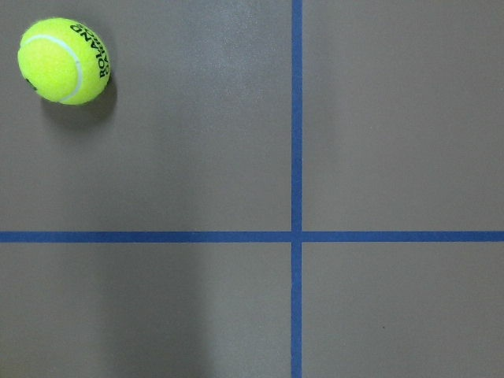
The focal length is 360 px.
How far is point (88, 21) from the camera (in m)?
0.34
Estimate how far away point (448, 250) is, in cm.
34.6
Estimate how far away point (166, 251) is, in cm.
33.4
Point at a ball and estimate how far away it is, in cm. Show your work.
Position in the image: (64, 61)
Edges: (34, 88), (95, 33)
Size in the image = √((95 - 34)² + (88 - 33)²) = 82 px
Physical size ≈ 6.6 cm
Depth = focal length × physical size / size in the image = 360 × 6.6 / 82 = 29.0 cm
